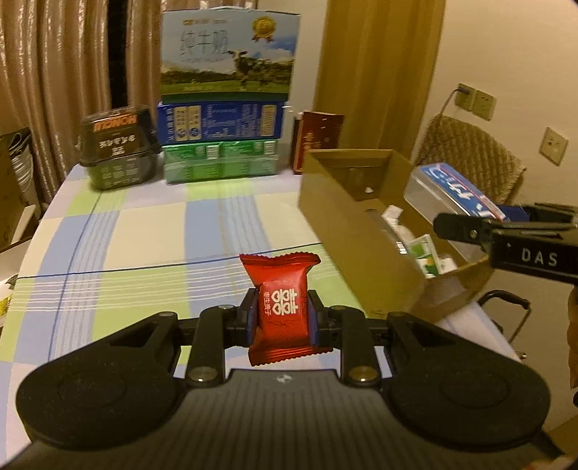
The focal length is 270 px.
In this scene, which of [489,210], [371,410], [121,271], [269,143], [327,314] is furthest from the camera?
[269,143]

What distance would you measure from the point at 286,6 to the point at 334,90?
475 mm

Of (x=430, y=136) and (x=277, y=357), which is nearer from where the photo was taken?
(x=277, y=357)

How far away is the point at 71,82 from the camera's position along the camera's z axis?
964 mm

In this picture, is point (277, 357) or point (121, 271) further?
point (121, 271)

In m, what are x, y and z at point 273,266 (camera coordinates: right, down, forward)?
(-0.009, 0.017, 0.151)

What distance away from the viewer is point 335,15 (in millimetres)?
607

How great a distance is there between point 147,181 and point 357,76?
708mm

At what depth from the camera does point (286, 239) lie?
0.49 metres

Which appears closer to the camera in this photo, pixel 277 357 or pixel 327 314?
pixel 327 314

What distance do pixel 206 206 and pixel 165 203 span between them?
9.0cm

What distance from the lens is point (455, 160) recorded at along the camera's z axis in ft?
2.65

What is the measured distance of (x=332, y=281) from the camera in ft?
1.40

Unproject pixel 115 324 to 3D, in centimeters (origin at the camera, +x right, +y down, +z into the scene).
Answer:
(-23.8, 12.5, 30.8)

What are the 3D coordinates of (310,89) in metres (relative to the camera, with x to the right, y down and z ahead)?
(0.071, -0.469, 0.798)

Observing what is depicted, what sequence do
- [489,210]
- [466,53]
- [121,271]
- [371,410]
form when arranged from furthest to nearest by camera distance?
[466,53] > [121,271] > [489,210] > [371,410]

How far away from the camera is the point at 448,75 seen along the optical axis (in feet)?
2.56

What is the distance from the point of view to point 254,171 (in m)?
0.64

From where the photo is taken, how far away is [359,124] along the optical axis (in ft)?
2.92

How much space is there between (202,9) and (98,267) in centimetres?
50.3

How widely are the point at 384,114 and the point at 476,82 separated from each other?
388 millimetres

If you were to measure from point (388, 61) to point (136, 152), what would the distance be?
831 mm

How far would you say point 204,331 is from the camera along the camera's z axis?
0.269 ft
